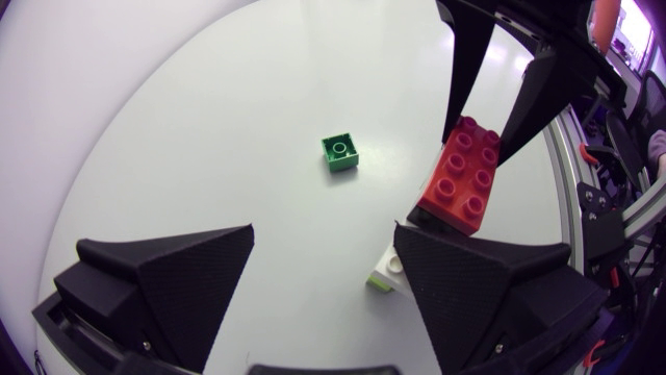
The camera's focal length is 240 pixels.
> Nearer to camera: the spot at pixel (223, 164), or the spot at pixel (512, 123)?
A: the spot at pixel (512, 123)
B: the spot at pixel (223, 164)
A
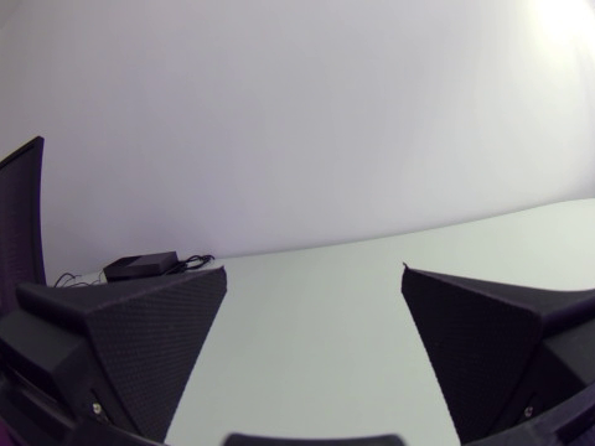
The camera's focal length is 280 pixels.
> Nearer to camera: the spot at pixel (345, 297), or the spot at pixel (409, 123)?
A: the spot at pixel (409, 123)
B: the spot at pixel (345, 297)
B
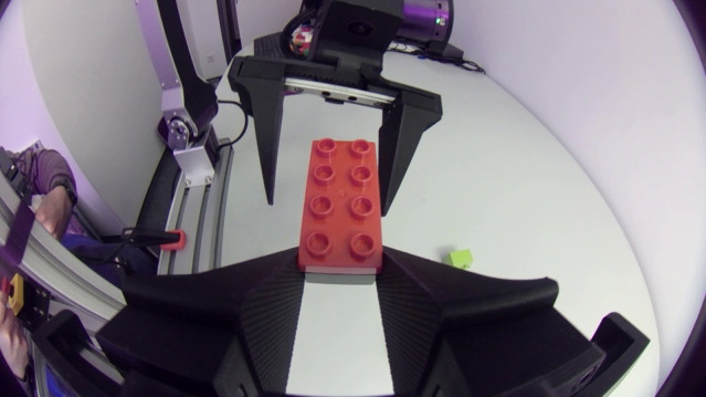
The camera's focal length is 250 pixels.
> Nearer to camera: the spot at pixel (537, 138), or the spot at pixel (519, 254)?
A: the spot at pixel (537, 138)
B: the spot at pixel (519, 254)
B
